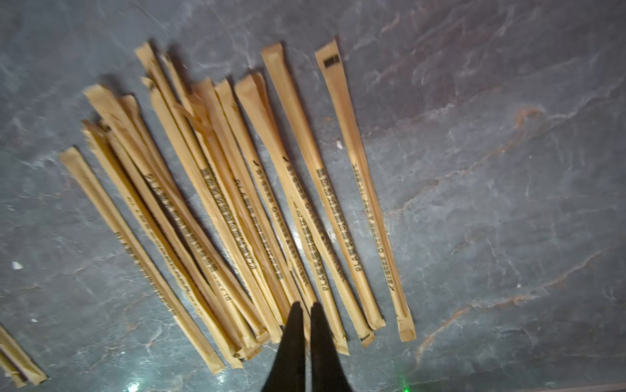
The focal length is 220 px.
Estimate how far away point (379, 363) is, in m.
0.23
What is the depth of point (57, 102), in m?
0.17
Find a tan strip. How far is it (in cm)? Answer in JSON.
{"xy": [72, 159], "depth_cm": 18.0}
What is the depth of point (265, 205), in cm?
18.7
